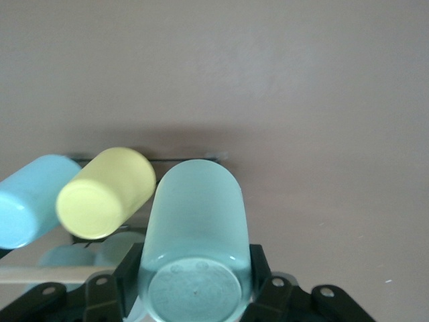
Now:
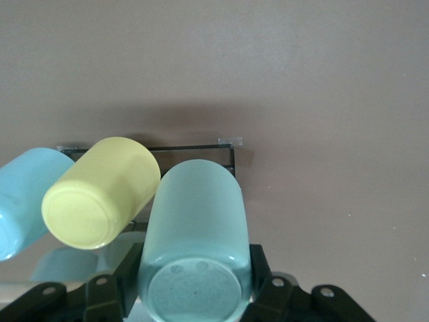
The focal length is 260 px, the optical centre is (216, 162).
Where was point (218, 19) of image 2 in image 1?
[209, 53]
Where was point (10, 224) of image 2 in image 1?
[29, 215]
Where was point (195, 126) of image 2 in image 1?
[186, 141]
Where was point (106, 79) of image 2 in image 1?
[111, 99]
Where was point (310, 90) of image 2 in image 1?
[285, 114]
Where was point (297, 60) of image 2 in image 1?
[275, 89]
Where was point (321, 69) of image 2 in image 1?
[294, 96]
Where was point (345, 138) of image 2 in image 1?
[316, 155]
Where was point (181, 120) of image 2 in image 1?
[175, 136]
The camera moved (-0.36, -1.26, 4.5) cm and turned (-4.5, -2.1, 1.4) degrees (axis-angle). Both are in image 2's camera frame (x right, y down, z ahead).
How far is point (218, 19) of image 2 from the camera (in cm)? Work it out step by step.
In image 1: (209, 53)
Lens distortion: small
Without the rotation = (209, 53) rotated by (4.5, 2.1, -1.4) degrees = (215, 28)
Shift in y = 28 − 19 = 9 px, too small to triangulate
Depth by eye ≈ 28.2 cm
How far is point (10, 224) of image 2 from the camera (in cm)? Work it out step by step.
In image 1: (29, 215)
Lens distortion: small
Without the rotation = (29, 215) rotated by (4.5, 2.1, -1.4) degrees = (46, 197)
Shift in x = 46 − 10 = 36 px
Pixels from centre = 46 − 216 = -170 px
Depth = (focal length × move right − pixels from centre × move ahead) ÷ shift = (260 × (-0.36) − (-170) × 4.5) ÷ 36 = (-93.6 − (-765)) ÷ 36 = 671.4 ÷ 36 = 18.6 cm
